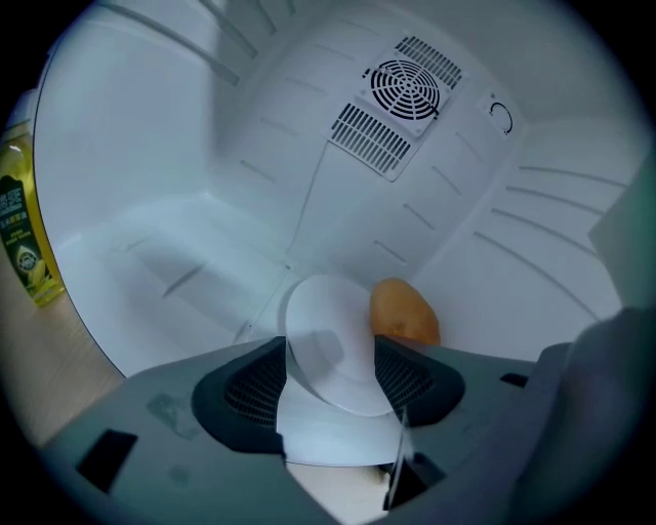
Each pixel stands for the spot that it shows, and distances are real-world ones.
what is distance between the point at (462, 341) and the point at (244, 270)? 22 cm
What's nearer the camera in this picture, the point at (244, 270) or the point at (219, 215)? The point at (244, 270)
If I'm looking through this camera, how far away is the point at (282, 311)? 13 cm
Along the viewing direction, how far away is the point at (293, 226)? 20 cm
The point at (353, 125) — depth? 14 cm
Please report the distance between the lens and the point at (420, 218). 18 cm
